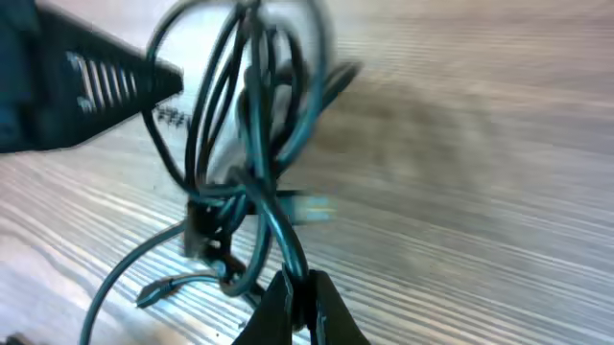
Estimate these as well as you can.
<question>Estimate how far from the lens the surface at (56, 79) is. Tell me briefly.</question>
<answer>Roughly 5.5 inches from the viewpoint.</answer>
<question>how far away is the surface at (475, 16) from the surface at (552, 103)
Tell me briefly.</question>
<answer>Looks like 2.8 inches.</answer>
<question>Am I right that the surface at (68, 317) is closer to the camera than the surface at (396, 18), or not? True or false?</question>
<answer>False</answer>
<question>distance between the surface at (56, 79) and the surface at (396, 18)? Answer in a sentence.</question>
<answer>My estimate is 8.2 inches.</answer>
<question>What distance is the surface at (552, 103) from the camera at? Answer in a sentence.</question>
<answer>It's roughly 7.2 inches from the lens.</answer>
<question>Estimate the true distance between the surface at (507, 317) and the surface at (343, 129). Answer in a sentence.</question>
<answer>They're about 6.3 inches apart.</answer>
